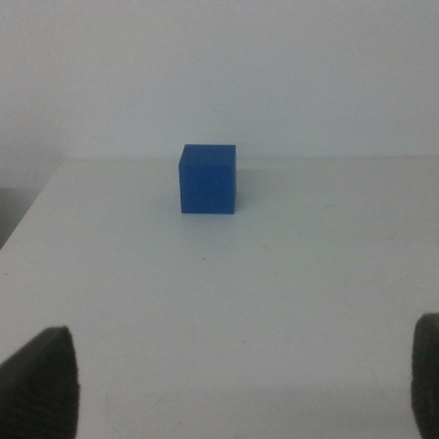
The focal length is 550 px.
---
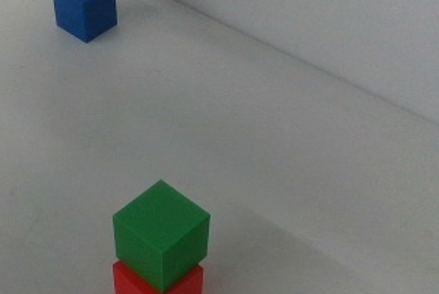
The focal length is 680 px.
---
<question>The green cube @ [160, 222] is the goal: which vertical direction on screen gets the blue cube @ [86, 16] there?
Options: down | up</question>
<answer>down</answer>
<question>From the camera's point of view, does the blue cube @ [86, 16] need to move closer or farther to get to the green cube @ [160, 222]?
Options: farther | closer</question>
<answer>closer</answer>
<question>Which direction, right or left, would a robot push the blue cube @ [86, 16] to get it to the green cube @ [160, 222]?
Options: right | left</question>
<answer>right</answer>
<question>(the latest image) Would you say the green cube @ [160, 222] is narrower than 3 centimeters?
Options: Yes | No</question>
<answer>No</answer>
